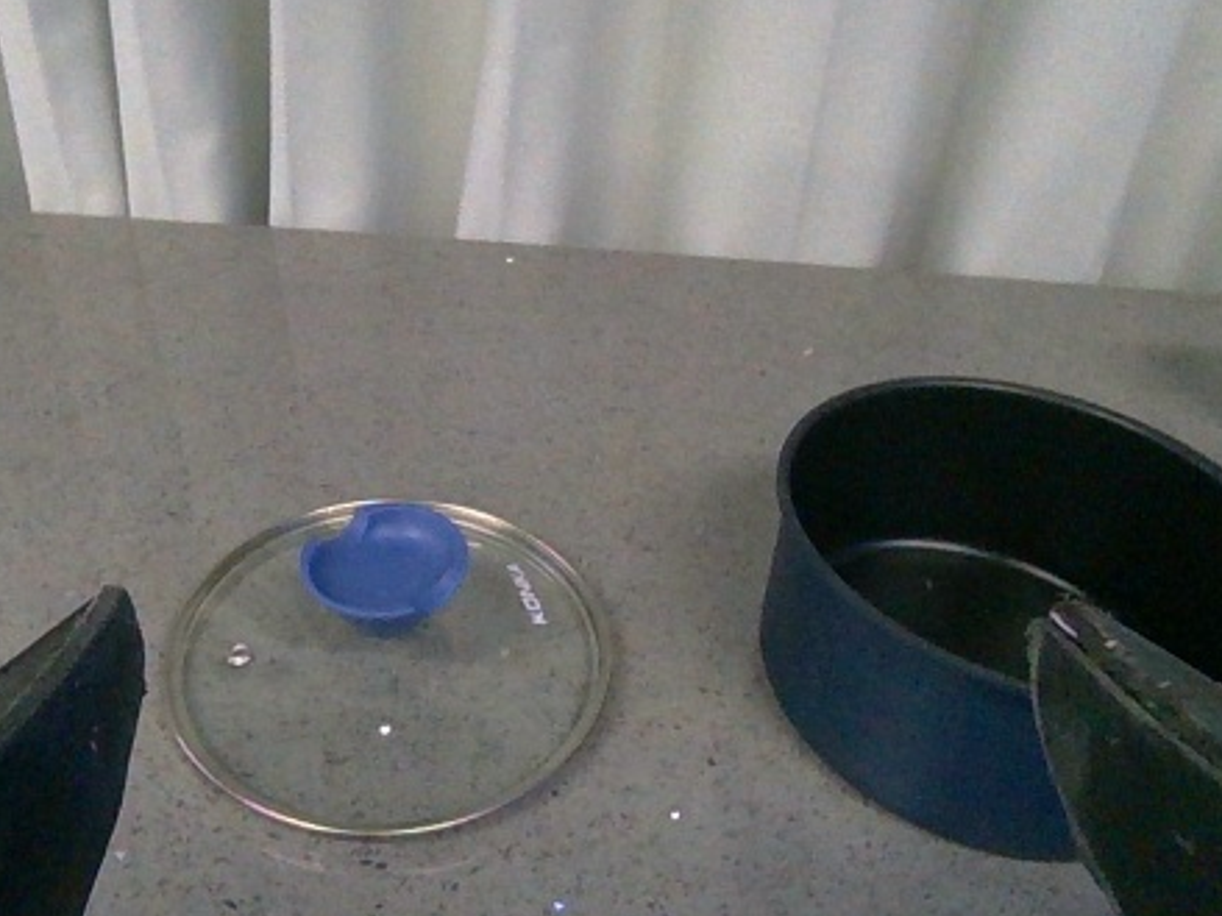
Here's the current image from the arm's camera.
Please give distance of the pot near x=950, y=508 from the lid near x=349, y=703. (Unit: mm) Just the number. 263
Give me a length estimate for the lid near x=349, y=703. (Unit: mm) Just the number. 166
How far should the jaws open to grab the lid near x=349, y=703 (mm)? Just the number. 117
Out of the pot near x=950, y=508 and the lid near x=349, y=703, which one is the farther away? pot
